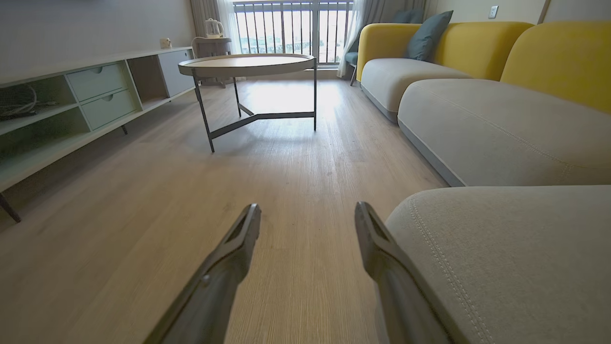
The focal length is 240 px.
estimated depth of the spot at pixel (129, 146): 1.45 m
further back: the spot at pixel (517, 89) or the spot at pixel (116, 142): the spot at pixel (116, 142)
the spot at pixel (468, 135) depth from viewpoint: 0.81 m
